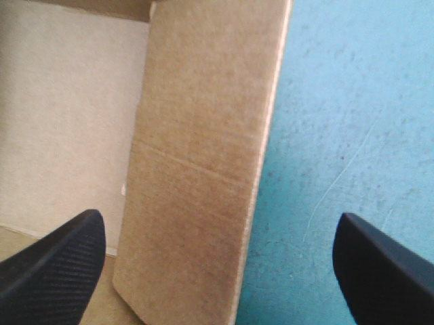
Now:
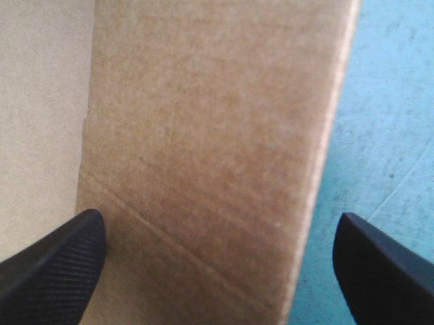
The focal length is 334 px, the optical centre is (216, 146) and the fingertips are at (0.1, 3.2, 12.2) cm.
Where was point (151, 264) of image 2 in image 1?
[181, 185]
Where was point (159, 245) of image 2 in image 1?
[186, 170]
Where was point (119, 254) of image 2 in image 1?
[159, 186]
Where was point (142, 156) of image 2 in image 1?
[177, 118]
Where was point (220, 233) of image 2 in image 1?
[222, 151]
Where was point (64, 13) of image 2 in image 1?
[127, 38]
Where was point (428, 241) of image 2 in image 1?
[370, 207]
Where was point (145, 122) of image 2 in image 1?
[179, 97]
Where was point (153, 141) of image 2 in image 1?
[184, 108]
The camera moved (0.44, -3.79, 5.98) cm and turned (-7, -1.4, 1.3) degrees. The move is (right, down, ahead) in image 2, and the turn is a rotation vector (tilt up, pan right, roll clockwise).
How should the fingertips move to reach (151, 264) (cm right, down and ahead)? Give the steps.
Match in image 1: (181, 185)
Lens distortion: small
With the camera's turn undone = (181, 185) rotated by (7, 1.4, -1.3) degrees = (190, 145)
Shift in y = 145 - 264 = -119 px
Pixels from centre = 145 - 146 = -1 px
Depth = (focal length · move down - pixels from centre · move ahead) / shift = (334 · (-3.79) - (-1) · 5.98) / (-119) = (-1265.86 - (-5.98)) / (-119) = -1259.88 / (-119) = 10.6 cm
Right of the camera = (x - centre x) · depth / focal length = (151 - 216) · 10.6 / 334 = -2.1 cm
Down from the camera = (y - centre y) · depth / focal length = (264 - 146) · 10.6 / 334 = 3.7 cm
From the fingertips = (right, down, depth) - fingertips = (-2.1, 3.7, 10.6) - (0.1, 3.2, 12.2) = (-2.2, 0.5, -1.6) cm
Between the fingers? maybe
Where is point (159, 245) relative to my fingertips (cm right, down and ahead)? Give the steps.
Match in image 1: (186, 170)
Lens distortion: small
With the camera's turn undone = (186, 170) rotated by (7, 1.4, -1.3) degrees = (194, 130)
Shift in y = 130 - 245 = -115 px
Pixels from centre = 130 - 146 = -16 px
Depth = (focal length · move down - pixels from centre · move ahead) / shift = (334 · (-3.79) - (-16) · 5.98) / (-115) = (-1265.86 - (-95.68)) / (-115) = -1170.18 / (-115) = 10.2 cm
Right of the camera = (x - centre x) · depth / focal length = (159 - 216) · 10.2 / 334 = -1.7 cm
Down from the camera = (y - centre y) · depth / focal length = (245 - 146) · 10.2 / 334 = 3.0 cm
From the fingertips = (right, down, depth) - fingertips = (-1.7, 3.0, 10.2) - (0.1, 3.2, 12.2) = (-1.8, -0.2, -2.0) cm
Between the fingers? yes
